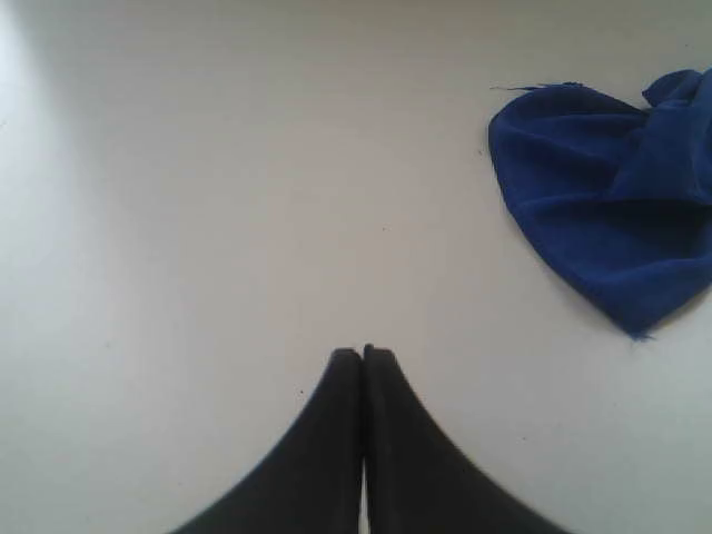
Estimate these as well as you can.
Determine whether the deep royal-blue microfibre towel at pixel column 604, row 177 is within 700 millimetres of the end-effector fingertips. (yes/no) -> Yes
